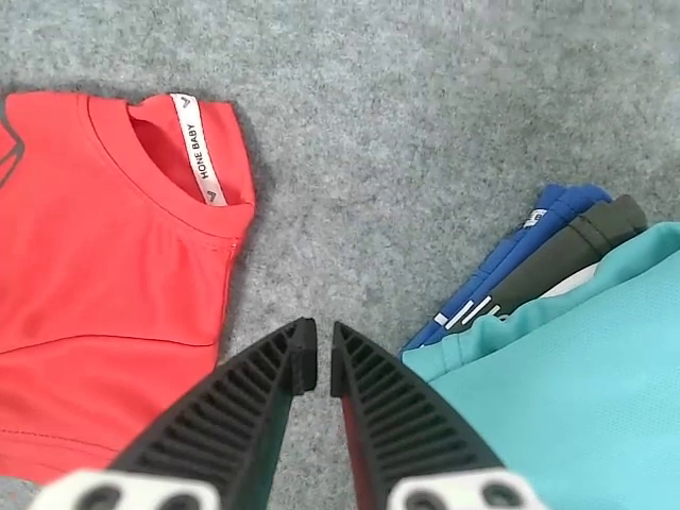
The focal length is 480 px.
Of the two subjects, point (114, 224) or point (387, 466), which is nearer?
point (387, 466)

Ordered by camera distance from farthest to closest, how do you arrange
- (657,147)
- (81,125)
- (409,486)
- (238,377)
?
(657,147)
(81,125)
(238,377)
(409,486)

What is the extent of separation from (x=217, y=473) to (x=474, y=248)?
0.201 meters

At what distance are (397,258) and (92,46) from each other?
0.595ft

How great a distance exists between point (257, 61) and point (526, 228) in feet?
0.520

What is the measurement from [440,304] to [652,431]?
10.9 cm

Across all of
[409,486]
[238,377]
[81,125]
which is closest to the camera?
[409,486]

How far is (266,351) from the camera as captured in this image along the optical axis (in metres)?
0.119

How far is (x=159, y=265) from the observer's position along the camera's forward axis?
0.771ft

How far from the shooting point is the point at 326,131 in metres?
0.241

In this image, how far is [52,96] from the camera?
8.51 inches

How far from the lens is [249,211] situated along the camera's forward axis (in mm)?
228

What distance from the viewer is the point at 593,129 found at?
9.88 inches

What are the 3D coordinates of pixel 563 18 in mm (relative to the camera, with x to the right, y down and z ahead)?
(108, -119, 242)

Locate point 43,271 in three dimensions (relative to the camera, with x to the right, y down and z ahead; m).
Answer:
(-0.149, 0.008, 0.234)

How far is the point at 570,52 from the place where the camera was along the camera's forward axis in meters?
0.245

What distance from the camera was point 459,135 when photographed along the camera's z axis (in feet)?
0.810

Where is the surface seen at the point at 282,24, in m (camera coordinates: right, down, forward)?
(-0.033, -0.112, 0.234)

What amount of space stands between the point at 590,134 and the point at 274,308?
0.189 m

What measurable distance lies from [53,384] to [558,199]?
272mm

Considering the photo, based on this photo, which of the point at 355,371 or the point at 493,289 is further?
the point at 493,289

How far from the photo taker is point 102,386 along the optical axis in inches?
9.73
